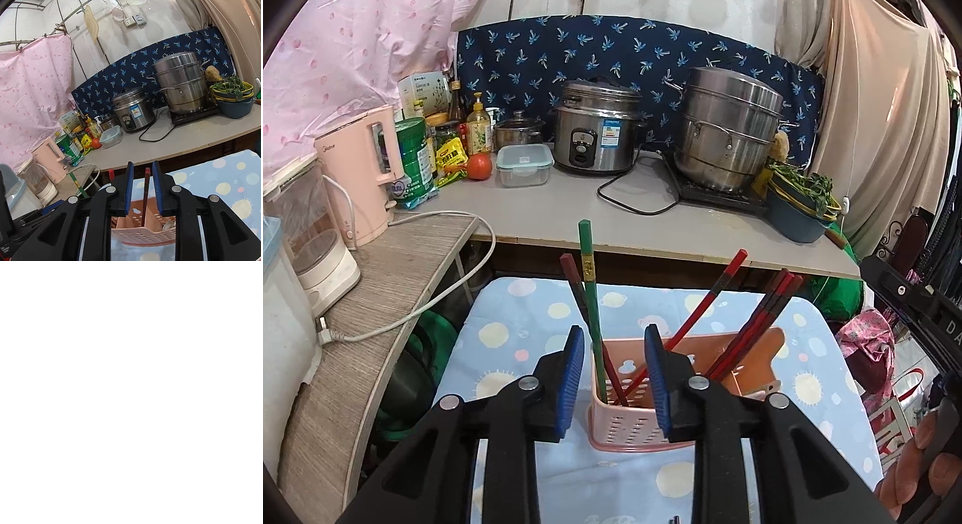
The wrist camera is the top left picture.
Q1. How far away from the viewer does the dark red chopstick near x=145, y=196 sit? Answer in a sentence.
A1. The dark red chopstick near x=145, y=196 appears at a camera distance of 19.5 centimetres.

Q2. What's the distance to the spot at x=60, y=82 from the camera position? Answer in a sentence.
A2. The range from the camera to the spot at x=60, y=82 is 94.1 centimetres.

Q3. Now find how far the basket near x=143, y=234 is from the dark red chopstick near x=145, y=196. Answer in a sentence.
A3. The real-world distance between the dark red chopstick near x=145, y=196 and the basket near x=143, y=234 is approximately 8.6 centimetres.

